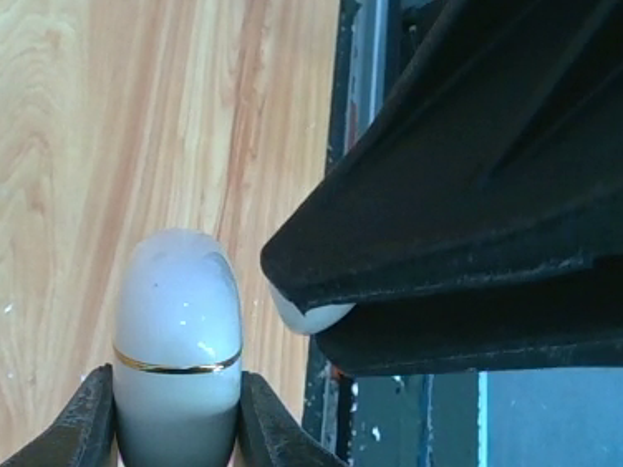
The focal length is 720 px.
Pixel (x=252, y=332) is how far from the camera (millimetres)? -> I'd say 343 millimeters.
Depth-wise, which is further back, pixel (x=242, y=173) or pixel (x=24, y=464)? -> Pixel (x=242, y=173) is more distant.
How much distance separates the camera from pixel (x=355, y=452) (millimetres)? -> Looks like 376 millimeters.
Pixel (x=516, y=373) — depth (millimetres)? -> 518 millimeters, roughly.
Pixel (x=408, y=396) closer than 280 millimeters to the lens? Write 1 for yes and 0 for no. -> 0
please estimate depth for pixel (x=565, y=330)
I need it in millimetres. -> Approximately 109 millimeters.
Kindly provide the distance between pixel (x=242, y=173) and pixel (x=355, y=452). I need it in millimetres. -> Roughly 157 millimeters.
